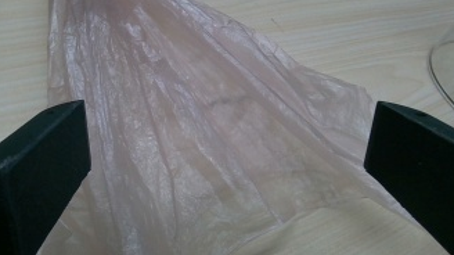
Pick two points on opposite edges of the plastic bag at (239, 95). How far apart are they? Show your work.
True span: about 21.2 cm
Opposite edges: (48, 90), (369, 100)
Span in the image = sqrt((369 - 48)^2 + (100 - 90)^2) = 321 px
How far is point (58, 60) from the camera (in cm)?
19.5
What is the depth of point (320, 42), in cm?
25.0
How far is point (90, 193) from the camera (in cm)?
13.2
